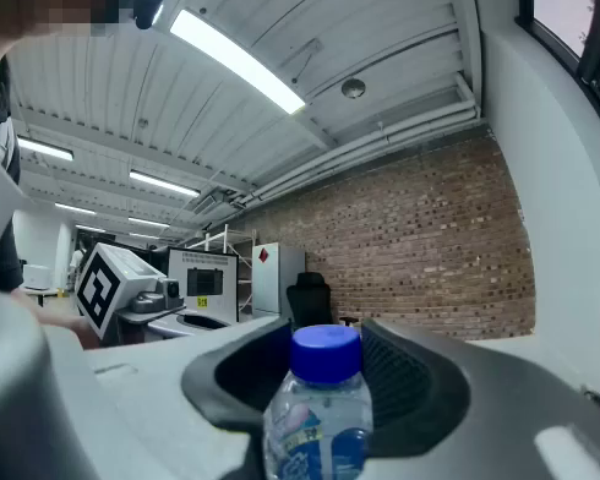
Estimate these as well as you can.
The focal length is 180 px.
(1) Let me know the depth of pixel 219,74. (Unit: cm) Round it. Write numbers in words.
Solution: one hundred thirty-three centimetres
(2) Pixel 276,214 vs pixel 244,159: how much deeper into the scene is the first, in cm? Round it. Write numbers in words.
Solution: fifty-two centimetres
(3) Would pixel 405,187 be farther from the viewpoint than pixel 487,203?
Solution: yep
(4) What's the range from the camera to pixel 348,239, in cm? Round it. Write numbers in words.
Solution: two hundred twenty-four centimetres
